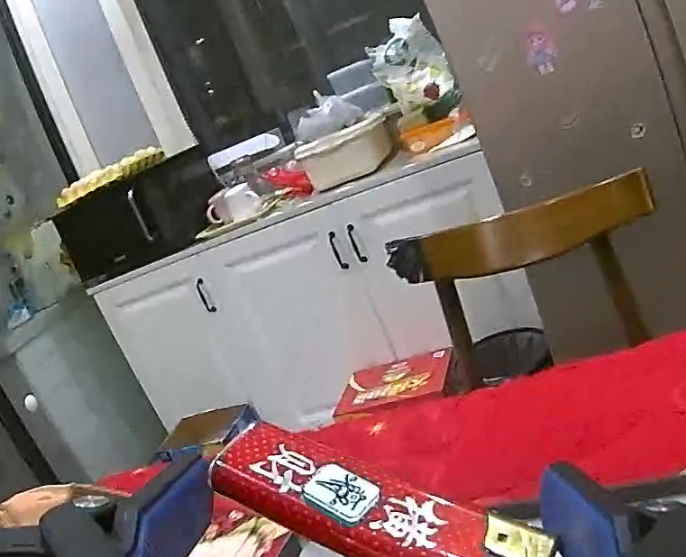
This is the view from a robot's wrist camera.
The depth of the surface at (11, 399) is 1.90 metres.
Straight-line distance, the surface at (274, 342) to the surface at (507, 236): 1.12 metres.
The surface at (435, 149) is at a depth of 1.77 metres.
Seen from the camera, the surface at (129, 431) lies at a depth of 2.37 metres.
